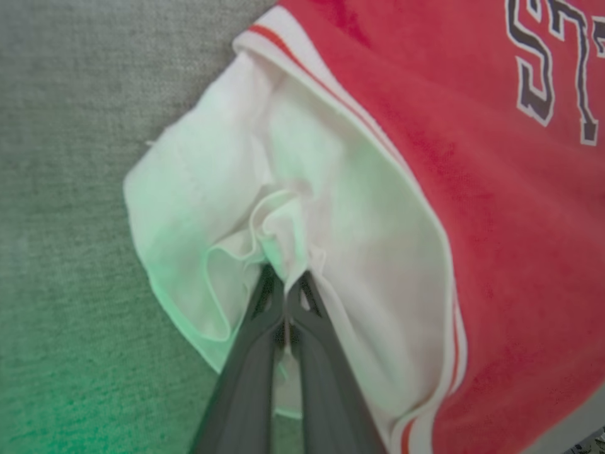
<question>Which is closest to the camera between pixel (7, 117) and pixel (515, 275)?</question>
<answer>Pixel (7, 117).</answer>
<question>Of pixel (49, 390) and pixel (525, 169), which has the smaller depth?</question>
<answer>Pixel (49, 390).</answer>
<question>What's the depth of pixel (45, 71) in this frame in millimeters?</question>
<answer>67mm.</answer>
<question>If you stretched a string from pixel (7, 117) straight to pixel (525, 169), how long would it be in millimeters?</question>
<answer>208mm.</answer>
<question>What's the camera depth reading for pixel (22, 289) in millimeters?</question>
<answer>70mm.</answer>
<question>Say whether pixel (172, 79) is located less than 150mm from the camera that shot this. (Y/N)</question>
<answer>Y.</answer>
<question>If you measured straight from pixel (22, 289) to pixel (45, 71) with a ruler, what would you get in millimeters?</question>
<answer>52mm.</answer>
